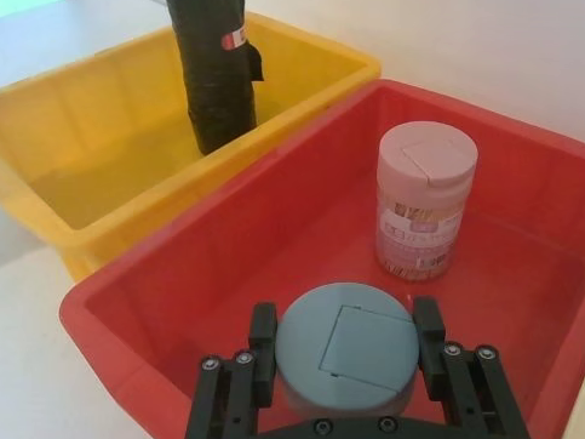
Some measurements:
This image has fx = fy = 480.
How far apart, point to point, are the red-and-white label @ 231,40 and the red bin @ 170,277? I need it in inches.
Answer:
approx 6.6 in
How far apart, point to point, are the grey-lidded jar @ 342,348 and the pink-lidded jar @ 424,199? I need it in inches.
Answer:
approx 3.9 in
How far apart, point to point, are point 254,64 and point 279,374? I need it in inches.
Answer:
approx 9.5 in
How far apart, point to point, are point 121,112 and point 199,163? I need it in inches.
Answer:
approx 6.5 in
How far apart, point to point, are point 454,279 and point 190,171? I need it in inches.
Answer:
approx 6.4 in
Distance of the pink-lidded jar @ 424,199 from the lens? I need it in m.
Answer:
0.230 m or so.
